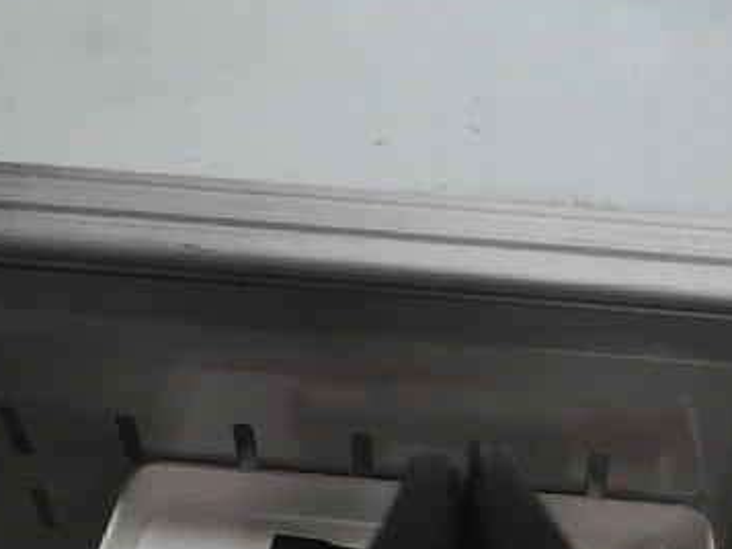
What's the depth to the point at (316, 423), in cm? No need to be exact.
33

What's the depth to the point at (187, 478), in cm? No need to be exact.
36

What's the depth to the point at (320, 451), in cm? No need to be exact.
35

What's the depth to the point at (472, 195), in cm? No need to be exact.
22

What's the depth to the point at (554, 216), in cm? No need to be exact.
22

What's the depth to the point at (564, 134), in cm? No need to be exact.
22

So how far is the point at (564, 134) from the point at (316, 423), in cm? No need to be exact.
15

